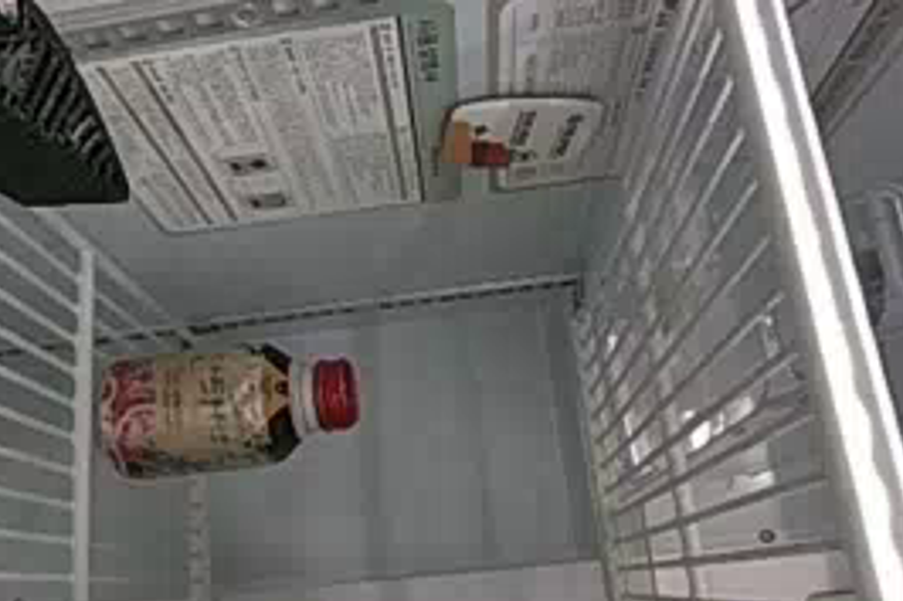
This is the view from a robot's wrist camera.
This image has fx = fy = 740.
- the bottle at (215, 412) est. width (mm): 57
